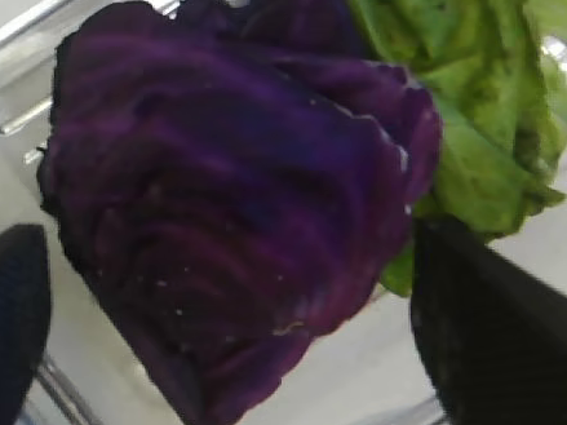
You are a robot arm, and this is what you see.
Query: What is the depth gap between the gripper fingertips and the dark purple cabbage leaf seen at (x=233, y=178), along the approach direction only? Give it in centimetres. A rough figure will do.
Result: 3 centimetres
